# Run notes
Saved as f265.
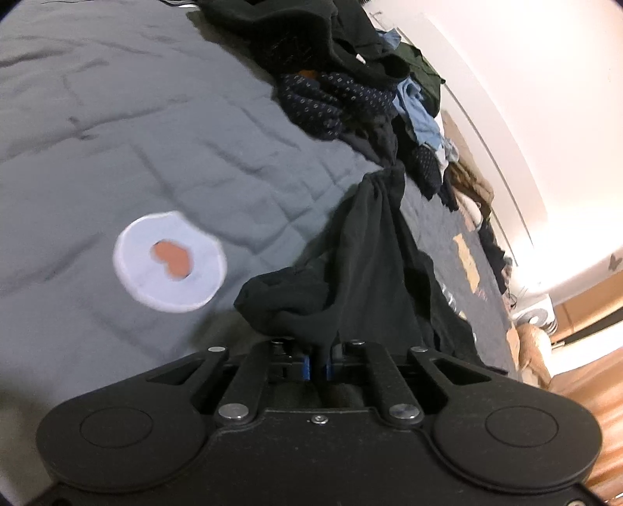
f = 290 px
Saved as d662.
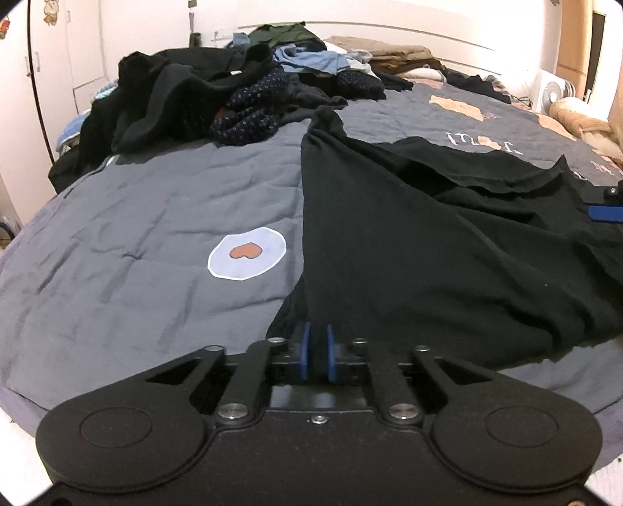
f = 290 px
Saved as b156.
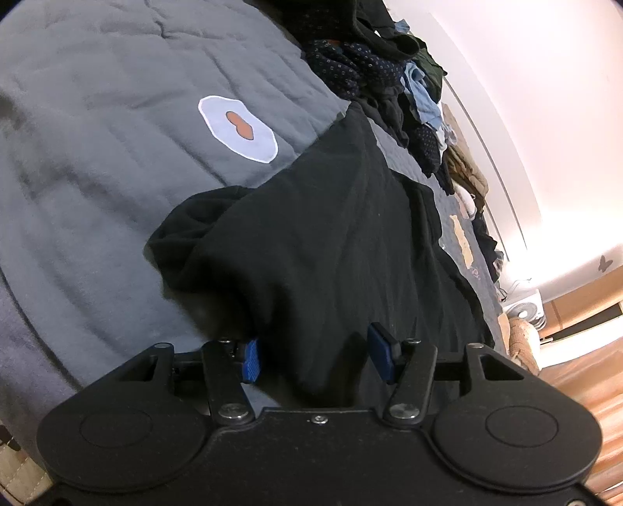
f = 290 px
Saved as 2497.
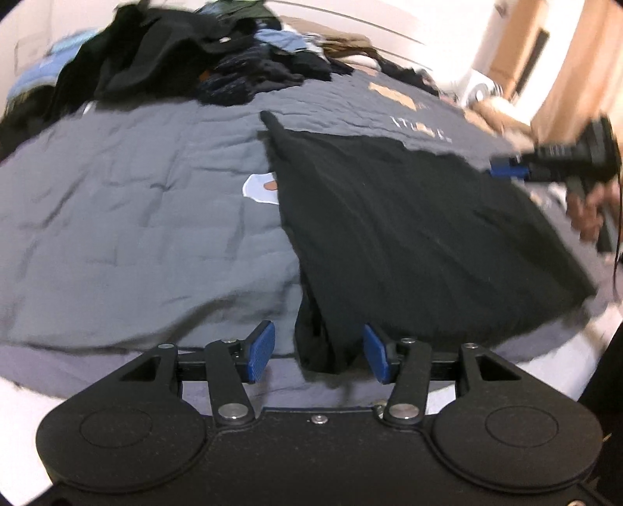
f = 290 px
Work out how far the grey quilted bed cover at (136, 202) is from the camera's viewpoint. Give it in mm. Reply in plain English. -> The camera sees the grey quilted bed cover at (136, 202) at a depth of 234mm.
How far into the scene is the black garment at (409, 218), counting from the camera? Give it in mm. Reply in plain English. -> The camera's distance to the black garment at (409, 218) comes out to 314mm.
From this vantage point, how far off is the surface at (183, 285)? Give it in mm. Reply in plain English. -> The surface at (183, 285) has a depth from the camera of 194mm.
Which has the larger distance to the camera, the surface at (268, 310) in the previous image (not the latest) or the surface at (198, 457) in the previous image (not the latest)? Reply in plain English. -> Measured from the camera, the farther of the surface at (268, 310) in the previous image (not the latest) and the surface at (198, 457) in the previous image (not the latest) is the surface at (268, 310) in the previous image (not the latest).
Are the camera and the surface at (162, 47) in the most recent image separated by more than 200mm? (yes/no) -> yes
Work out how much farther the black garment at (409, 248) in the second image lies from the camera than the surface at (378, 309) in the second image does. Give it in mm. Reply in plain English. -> Subtracting the depth of the surface at (378, 309) in the second image from that of the black garment at (409, 248) in the second image gives 35mm.
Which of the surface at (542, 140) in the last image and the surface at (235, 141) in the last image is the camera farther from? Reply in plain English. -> Of the surface at (542, 140) in the last image and the surface at (235, 141) in the last image, the one farther from the camera is the surface at (542, 140) in the last image.
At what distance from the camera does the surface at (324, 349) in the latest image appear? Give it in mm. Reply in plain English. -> The camera sees the surface at (324, 349) in the latest image at a depth of 185mm.
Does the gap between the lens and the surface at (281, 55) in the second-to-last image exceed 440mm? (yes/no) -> no
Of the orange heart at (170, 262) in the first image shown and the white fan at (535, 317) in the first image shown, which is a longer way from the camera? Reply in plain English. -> Between the orange heart at (170, 262) in the first image shown and the white fan at (535, 317) in the first image shown, the more distant from the lens is the white fan.
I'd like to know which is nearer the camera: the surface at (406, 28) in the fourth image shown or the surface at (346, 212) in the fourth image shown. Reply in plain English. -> Comparing how far the surface at (406, 28) in the fourth image shown and the surface at (346, 212) in the fourth image shown are from the camera, the nearer is the surface at (346, 212) in the fourth image shown.
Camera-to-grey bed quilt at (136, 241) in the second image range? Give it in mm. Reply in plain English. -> The range from the camera to the grey bed quilt at (136, 241) in the second image is 258mm.
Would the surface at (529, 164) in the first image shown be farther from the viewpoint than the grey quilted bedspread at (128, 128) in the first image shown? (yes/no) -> yes
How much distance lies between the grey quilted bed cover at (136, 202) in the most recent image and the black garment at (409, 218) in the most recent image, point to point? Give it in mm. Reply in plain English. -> The black garment at (409, 218) in the most recent image lies at a distance from the grey quilted bed cover at (136, 202) in the most recent image of about 286mm.
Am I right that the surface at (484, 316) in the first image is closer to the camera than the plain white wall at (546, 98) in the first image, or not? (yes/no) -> yes
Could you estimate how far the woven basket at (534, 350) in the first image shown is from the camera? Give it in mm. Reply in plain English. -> The woven basket at (534, 350) in the first image shown lies at roughly 1364mm from the camera.
